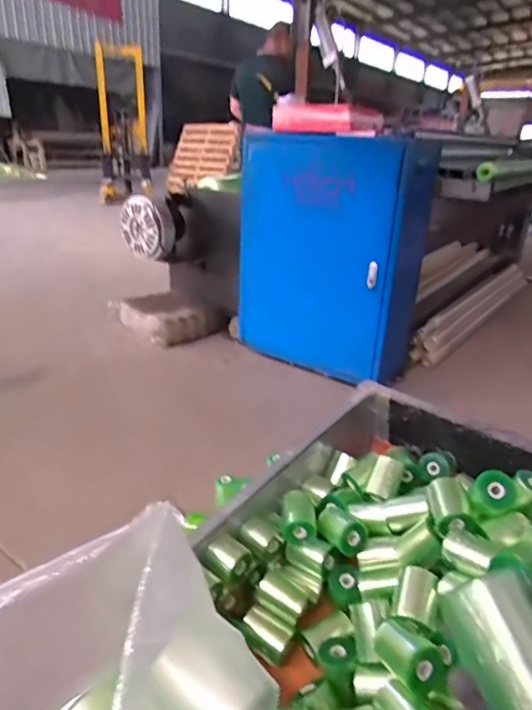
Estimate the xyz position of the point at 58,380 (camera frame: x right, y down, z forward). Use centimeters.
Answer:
(-68.8, 8.4, 159.7)

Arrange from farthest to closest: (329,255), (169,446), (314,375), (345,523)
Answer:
(314,375) > (329,255) > (169,446) > (345,523)

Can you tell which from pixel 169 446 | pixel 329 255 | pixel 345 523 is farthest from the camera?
pixel 329 255

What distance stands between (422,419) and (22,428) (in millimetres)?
1172

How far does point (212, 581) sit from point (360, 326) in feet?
3.623

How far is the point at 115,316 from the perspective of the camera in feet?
7.355

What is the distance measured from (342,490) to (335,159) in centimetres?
102.6

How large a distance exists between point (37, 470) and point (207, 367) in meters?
0.816

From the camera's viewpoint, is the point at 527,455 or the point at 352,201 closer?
the point at 527,455

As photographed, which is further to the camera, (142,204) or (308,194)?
(142,204)

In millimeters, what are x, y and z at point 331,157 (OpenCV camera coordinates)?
(209, -626, 1535)

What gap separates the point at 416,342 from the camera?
6.721 ft

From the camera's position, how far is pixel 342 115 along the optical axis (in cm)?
143.9

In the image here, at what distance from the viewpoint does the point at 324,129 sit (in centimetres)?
151.0

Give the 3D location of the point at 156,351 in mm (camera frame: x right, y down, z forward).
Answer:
(-472, -16, 2071)

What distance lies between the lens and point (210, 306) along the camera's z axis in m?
2.397

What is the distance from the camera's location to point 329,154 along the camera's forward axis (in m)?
1.539

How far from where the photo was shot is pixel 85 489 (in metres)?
1.466

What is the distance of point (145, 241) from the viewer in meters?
2.138

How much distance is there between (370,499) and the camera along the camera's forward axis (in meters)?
1.020

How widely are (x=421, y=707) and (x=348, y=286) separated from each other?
1281 mm

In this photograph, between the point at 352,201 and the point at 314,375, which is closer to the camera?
the point at 352,201

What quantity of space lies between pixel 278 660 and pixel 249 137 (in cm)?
154.1
